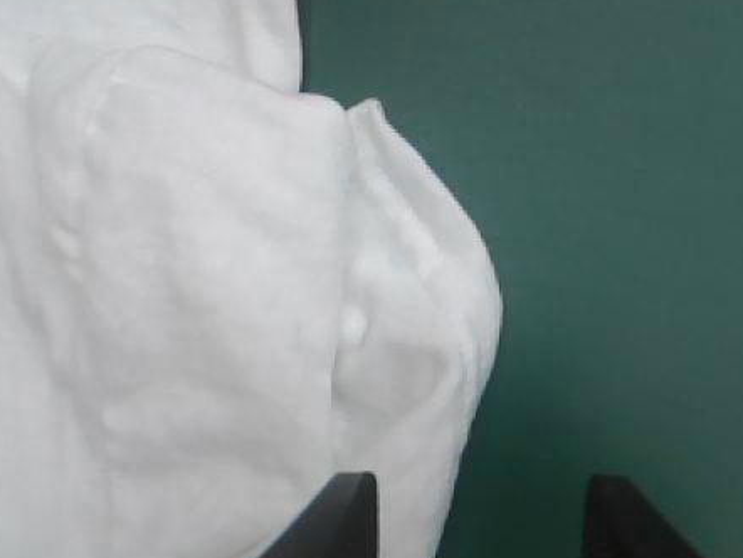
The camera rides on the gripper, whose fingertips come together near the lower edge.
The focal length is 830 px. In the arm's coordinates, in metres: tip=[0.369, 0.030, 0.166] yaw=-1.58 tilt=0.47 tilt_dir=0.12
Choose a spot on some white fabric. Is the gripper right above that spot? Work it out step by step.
White fabric: pixel (216, 296)
Where the gripper would land: (495, 478)
Offset right in the image: about -0.071 m
Offset up in the image: about 0.044 m
Image right, in the arm's axes = (cos(yaw), sin(yaw)) = (cos(-1.58), sin(-1.58)) = (-0.009, -1.000)
Image up, in the arm's axes = (-sin(yaw), cos(yaw)) = (1.000, -0.009)
Move = offset right * image right + offset up * image up = -0.071 * (-0.009, -1.000) + 0.044 * (1.000, -0.009) = (0.045, 0.071) m
Goal = tip + move = (0.369, 0.030) + (0.045, 0.071) = (0.414, 0.101) m
Length of the move = sqrt(0.045^2 + 0.071^2) = 0.084 m
Lined up (within 0.02 m)? 0.084 >= 0.02, so no
